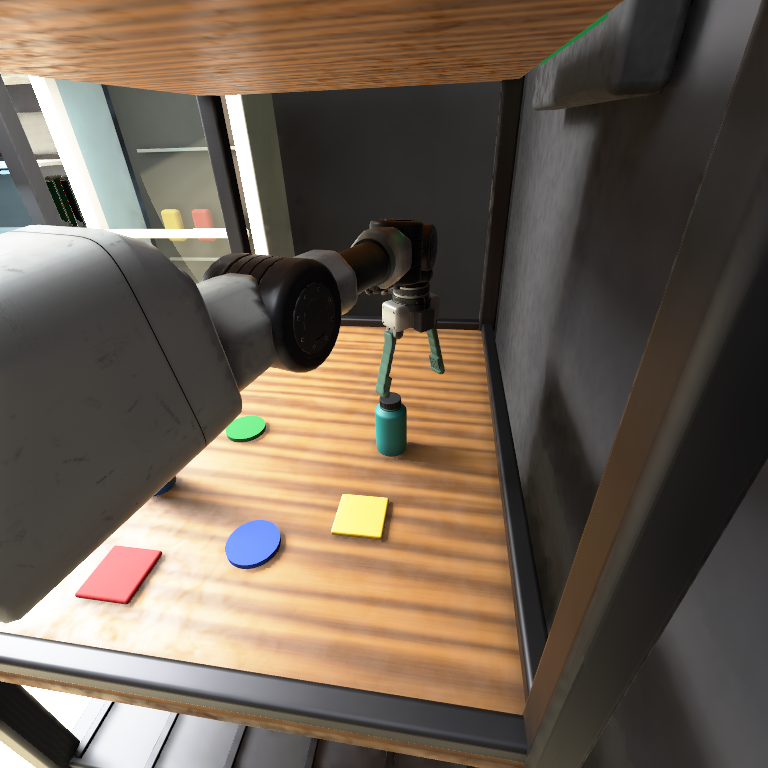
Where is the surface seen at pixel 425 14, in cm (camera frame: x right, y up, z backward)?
(4.1, 36.5, -40.8)

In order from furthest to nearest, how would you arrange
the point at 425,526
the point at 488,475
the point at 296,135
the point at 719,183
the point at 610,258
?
the point at 296,135 → the point at 610,258 → the point at 488,475 → the point at 425,526 → the point at 719,183

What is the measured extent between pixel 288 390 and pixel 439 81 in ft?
2.851

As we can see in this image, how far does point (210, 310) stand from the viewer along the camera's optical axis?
293mm

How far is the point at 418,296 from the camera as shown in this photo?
68.8 cm

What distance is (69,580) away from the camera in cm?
65.7

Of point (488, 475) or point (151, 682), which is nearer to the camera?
point (151, 682)

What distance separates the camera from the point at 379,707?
0.476m

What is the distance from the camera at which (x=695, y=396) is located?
0.189 meters

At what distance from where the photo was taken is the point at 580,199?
1199mm

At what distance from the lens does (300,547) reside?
696 mm

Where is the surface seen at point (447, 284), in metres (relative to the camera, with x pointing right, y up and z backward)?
(0.447, 0.701, -2.909)

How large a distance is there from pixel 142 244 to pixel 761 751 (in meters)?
0.760

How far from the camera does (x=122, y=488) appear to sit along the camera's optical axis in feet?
0.752

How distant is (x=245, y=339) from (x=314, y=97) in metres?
2.723

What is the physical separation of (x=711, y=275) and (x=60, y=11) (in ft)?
1.740

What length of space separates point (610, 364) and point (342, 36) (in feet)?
2.600

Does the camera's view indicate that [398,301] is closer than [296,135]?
Yes

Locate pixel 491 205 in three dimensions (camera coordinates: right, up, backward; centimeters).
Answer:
(31.1, 51.7, -119.6)

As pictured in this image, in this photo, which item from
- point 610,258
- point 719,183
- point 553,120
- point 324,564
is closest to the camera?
point 719,183

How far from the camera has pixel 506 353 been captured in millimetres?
2492

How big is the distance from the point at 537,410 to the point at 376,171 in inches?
73.40

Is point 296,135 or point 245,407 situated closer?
point 245,407
